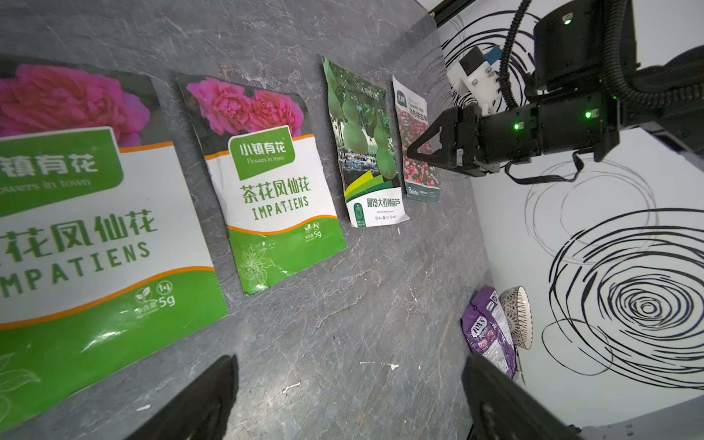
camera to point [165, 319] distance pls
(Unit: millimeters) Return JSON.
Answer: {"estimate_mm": 139}
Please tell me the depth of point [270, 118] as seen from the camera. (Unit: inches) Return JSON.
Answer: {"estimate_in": 8.1}
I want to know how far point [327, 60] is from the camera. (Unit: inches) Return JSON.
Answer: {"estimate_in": 10.6}
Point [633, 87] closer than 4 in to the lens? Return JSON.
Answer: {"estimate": false}
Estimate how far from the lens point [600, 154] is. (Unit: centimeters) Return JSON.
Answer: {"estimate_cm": 24.4}
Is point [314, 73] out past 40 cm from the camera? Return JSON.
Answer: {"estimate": false}
